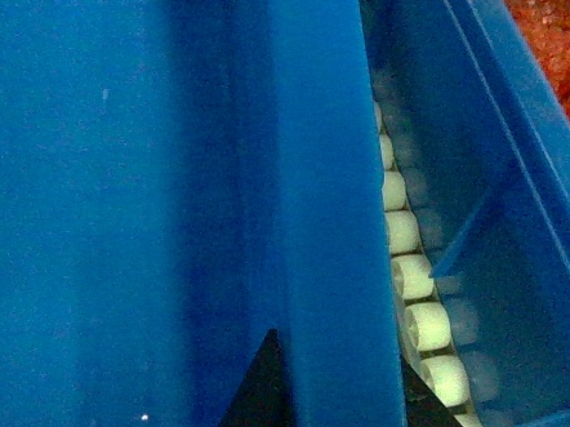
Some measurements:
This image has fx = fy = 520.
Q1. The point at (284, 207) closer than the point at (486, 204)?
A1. yes

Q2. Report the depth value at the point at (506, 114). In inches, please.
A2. Maybe 8.0 inches.

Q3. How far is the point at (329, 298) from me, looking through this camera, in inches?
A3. 2.9 inches.

